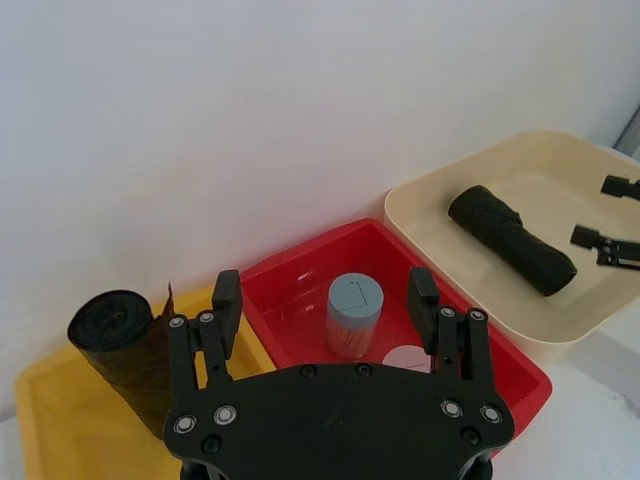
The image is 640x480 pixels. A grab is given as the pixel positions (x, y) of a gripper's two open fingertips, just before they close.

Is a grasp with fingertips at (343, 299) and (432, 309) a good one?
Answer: No

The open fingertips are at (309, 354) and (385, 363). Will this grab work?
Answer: No

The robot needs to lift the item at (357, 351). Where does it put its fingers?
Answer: [[316, 307], [389, 319]]

